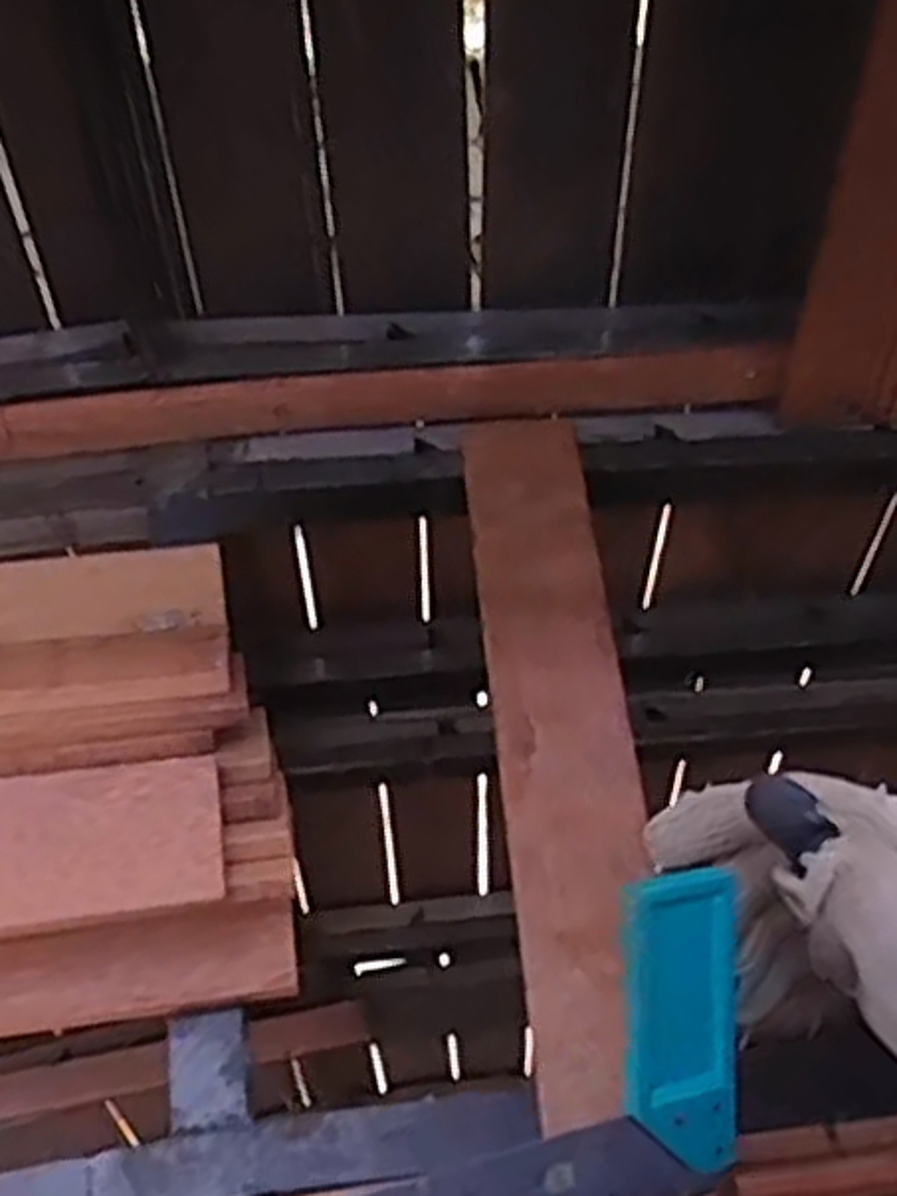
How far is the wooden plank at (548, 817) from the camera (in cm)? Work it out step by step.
Edge pixels: (529, 421), (608, 1117)
Actual span ≈ 34.1 cm
Span in the image = √((608 - 529)² + (1117 - 421)²) = 700 px
Focal length ≈ 1230 px
Distance = focal length · actual span / span in the image = 1230 · 34.1 / 700 = 59.9 cm
